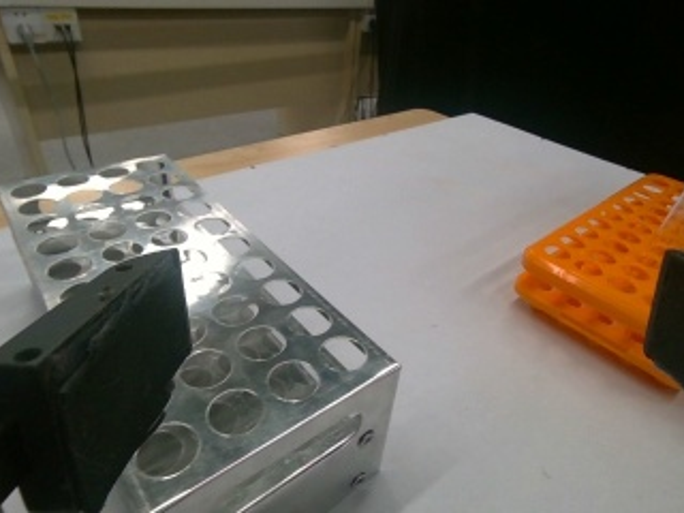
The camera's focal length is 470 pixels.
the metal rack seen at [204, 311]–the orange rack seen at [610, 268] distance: 25.2 centimeters
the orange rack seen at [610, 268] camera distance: 29.4 centimeters
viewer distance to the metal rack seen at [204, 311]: 20.3 centimeters
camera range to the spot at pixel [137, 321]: 7.4 centimeters
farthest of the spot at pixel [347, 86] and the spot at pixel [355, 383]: the spot at pixel [347, 86]
